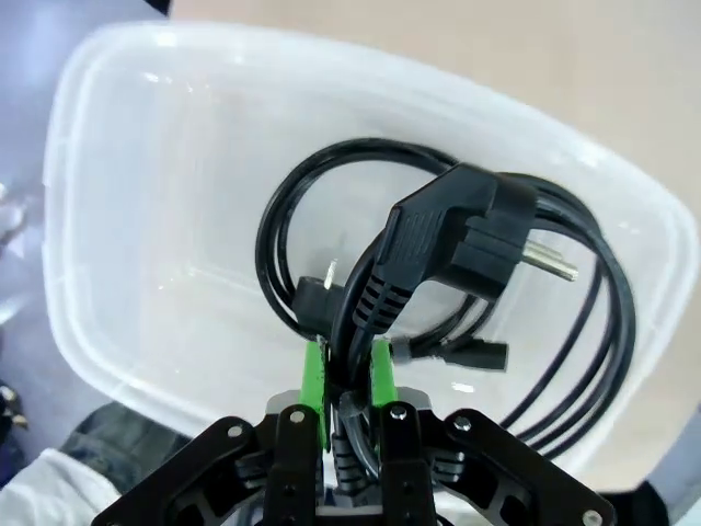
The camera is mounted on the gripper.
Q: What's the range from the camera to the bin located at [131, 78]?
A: 17.2 centimetres
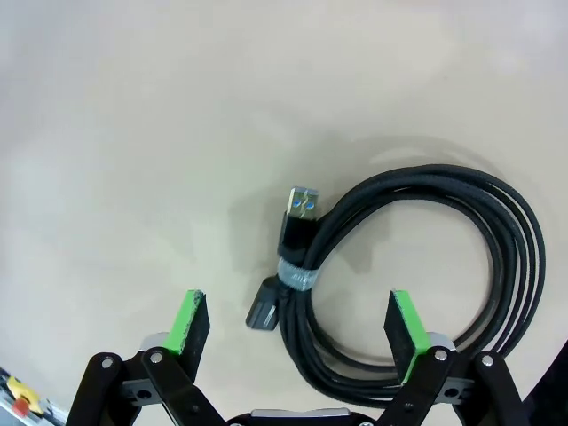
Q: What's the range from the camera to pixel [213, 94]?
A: 14.8 centimetres
